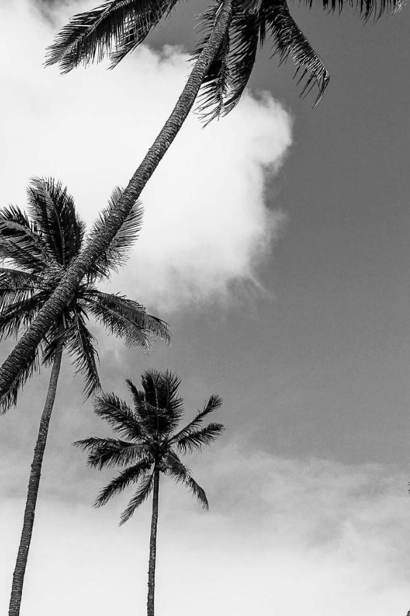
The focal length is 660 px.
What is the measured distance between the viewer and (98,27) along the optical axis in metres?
12.1

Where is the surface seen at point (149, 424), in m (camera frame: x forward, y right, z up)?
(26.90, -2.22, -4.70)

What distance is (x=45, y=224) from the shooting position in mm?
19355

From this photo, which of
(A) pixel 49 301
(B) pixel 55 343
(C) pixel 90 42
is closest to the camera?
(A) pixel 49 301

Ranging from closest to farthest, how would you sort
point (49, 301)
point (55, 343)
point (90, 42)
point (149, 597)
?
point (49, 301), point (90, 42), point (55, 343), point (149, 597)

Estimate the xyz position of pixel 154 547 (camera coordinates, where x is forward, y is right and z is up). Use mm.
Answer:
(24529, -1840, -8765)

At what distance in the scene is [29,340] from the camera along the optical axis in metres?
8.05

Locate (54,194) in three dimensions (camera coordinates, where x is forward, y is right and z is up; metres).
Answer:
(19.71, -4.46, 3.36)

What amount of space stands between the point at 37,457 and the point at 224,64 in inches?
440

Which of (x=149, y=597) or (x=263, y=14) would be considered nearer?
(x=263, y=14)

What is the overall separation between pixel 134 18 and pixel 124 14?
34 cm

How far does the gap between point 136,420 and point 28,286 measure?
959 centimetres

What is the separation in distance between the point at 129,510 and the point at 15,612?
10147 mm

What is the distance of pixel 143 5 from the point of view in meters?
12.3

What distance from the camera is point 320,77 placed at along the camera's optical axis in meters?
13.6

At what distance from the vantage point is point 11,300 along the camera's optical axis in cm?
1903

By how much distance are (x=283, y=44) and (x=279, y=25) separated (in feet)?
1.26

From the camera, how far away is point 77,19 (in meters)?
12.1

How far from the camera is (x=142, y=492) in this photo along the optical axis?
26.8 m

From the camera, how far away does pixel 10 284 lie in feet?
61.9

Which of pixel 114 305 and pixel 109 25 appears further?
pixel 114 305

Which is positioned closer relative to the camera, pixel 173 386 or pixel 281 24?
pixel 281 24

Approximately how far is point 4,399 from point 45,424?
1.40m
